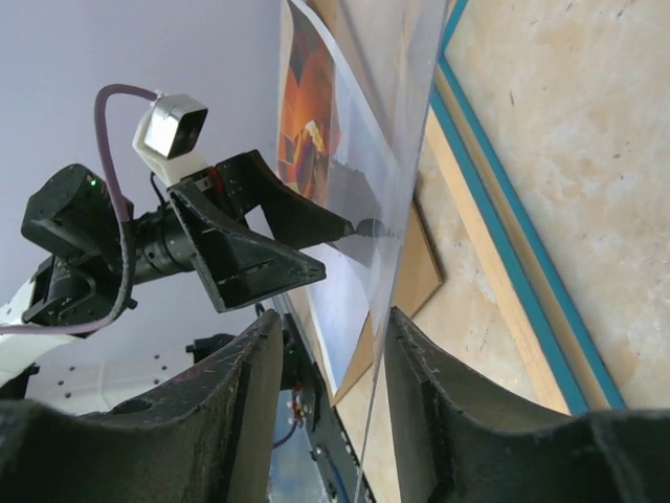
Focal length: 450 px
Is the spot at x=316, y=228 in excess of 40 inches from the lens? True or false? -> false
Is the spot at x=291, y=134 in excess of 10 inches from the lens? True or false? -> true
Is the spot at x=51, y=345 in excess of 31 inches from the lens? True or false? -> false
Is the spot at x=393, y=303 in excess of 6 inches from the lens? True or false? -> true
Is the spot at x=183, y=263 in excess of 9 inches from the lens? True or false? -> true
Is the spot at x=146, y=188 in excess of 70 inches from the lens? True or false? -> false
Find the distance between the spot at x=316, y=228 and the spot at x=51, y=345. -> 11.4 inches
